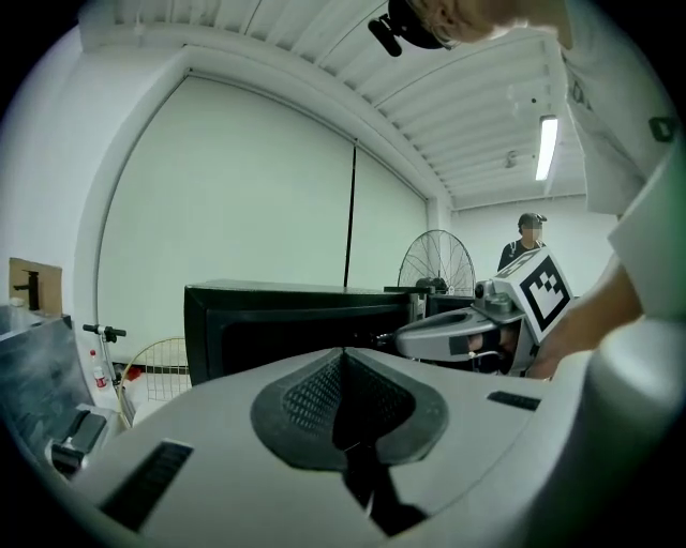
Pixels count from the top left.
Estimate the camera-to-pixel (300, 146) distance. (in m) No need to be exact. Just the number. 1.1
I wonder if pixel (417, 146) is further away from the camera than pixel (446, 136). Yes.
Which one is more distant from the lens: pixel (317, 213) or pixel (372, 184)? pixel (372, 184)
